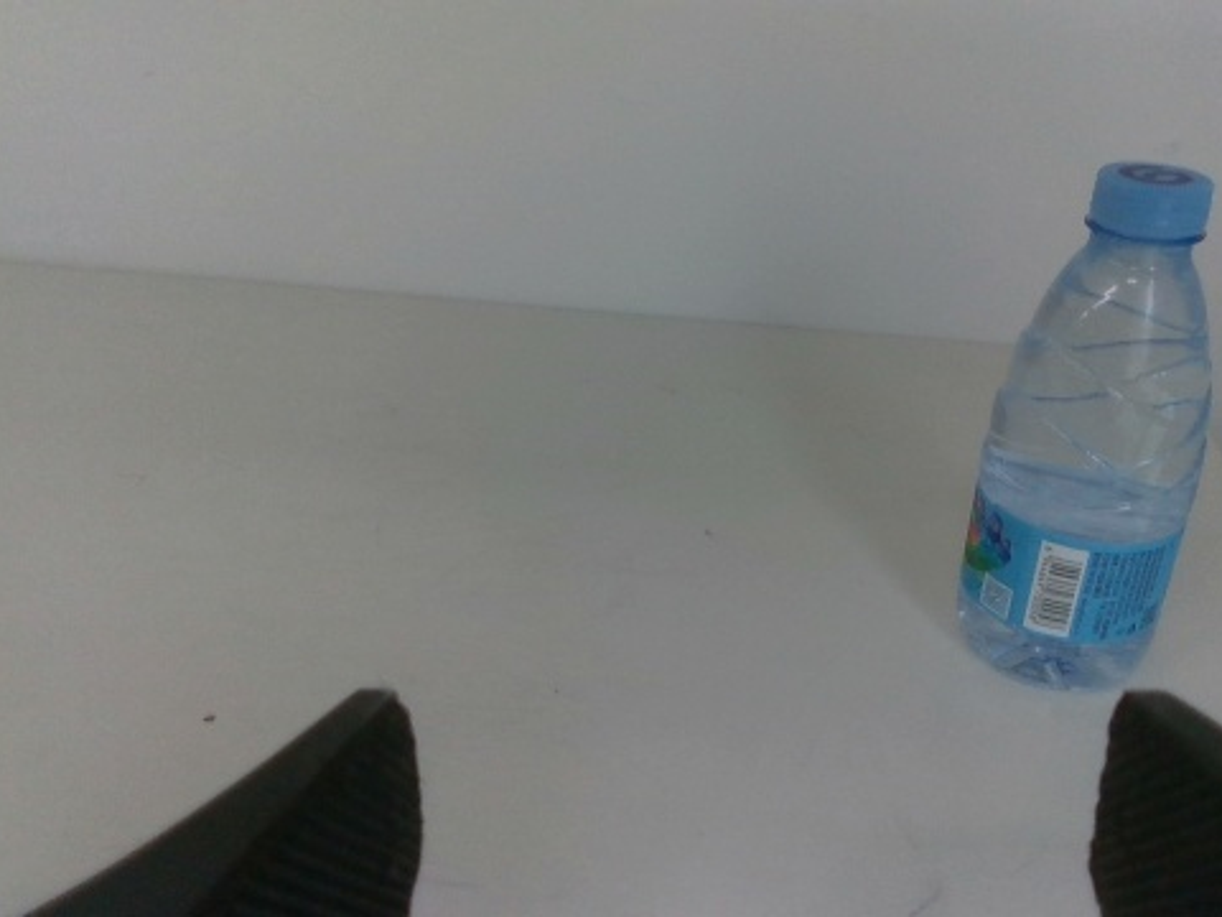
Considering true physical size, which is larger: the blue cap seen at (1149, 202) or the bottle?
The bottle
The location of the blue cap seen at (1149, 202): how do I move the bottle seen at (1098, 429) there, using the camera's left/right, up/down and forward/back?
Right 0.4 cm, up 6.1 cm, back 2.9 cm
